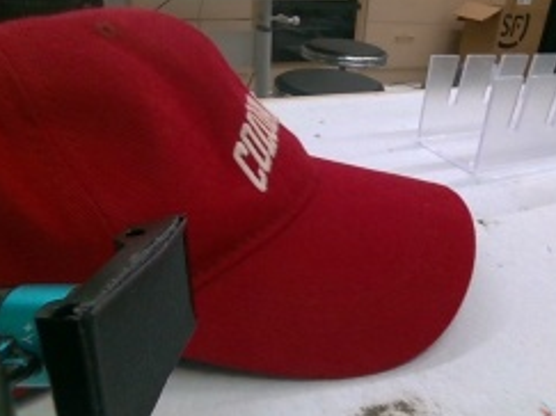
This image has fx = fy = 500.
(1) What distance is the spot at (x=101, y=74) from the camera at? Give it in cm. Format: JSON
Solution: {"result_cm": 15.9}
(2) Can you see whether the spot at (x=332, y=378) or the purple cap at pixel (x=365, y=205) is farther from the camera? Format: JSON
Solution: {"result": null}
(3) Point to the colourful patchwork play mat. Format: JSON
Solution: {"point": null}
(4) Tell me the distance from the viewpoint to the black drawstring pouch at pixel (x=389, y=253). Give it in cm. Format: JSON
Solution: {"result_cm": null}
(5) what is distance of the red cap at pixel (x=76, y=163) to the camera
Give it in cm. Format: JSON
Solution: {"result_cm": 15.0}
